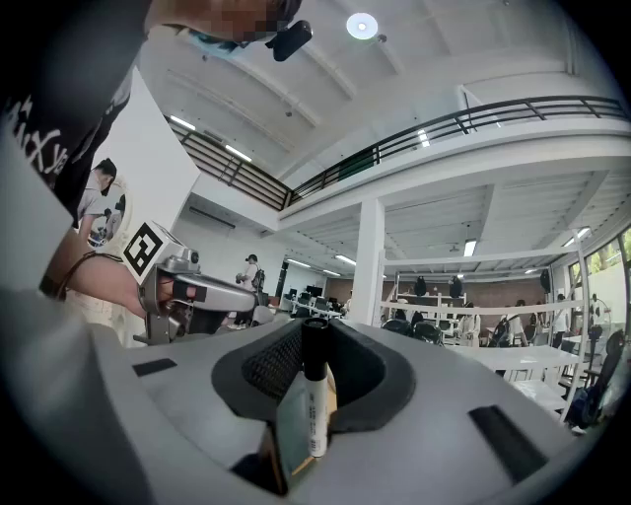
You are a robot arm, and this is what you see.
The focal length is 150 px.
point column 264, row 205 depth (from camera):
3.4 meters
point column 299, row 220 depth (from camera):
2.9 meters
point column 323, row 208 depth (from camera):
2.4 meters
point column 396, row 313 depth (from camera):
1.7 meters
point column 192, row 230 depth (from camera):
3.4 meters
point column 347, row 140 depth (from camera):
3.6 meters
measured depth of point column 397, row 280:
1.8 meters
